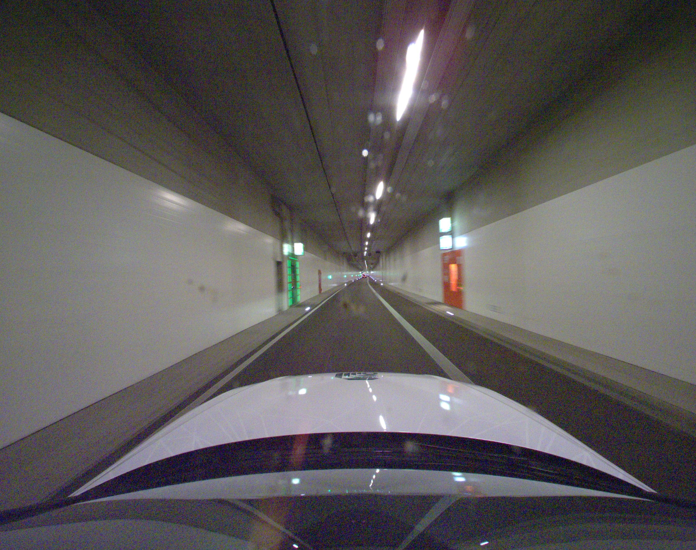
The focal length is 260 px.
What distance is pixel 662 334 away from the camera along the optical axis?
12.1 feet

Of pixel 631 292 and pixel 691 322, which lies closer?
pixel 691 322

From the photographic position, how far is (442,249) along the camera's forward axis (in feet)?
38.0

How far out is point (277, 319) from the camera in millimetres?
9164

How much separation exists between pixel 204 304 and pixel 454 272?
993 centimetres

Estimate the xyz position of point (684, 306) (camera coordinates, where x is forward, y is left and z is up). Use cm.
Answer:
(342, -436, -43)

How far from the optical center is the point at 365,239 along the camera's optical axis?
80.6 feet

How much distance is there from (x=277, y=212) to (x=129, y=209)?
7.20m

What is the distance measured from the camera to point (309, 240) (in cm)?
1784

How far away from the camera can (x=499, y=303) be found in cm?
795

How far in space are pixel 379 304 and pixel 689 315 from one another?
35.5 feet

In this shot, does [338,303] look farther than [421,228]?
No

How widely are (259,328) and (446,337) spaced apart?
5432 mm

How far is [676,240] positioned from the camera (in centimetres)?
349

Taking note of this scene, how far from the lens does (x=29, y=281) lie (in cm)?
255

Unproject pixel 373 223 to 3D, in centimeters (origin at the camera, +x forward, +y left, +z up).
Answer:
(1767, -136, 336)

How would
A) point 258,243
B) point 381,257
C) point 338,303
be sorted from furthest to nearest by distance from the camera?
point 381,257 → point 338,303 → point 258,243

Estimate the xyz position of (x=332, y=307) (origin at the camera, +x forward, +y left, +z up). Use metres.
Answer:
(12.97, 1.03, -1.65)

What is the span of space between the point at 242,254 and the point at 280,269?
4174mm

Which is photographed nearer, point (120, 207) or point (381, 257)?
point (120, 207)

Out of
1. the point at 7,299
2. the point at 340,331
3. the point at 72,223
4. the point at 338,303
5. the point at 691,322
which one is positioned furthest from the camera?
the point at 338,303

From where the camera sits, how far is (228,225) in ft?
21.8

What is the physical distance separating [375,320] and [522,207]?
5312 mm
